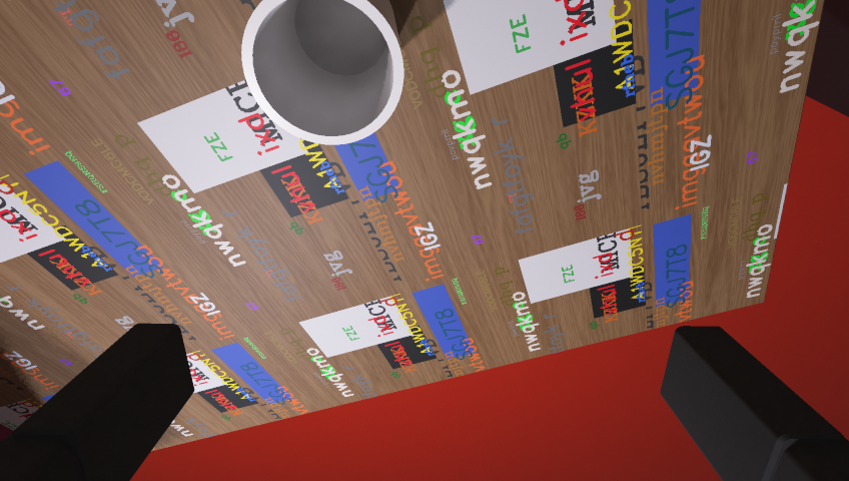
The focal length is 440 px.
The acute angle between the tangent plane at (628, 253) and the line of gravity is 90°.
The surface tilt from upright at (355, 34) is 90°.
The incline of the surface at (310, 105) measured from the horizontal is 87°.
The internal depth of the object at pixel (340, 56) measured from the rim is 2.9 in.
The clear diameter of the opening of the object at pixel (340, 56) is 2.3 in.
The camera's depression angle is 51°.
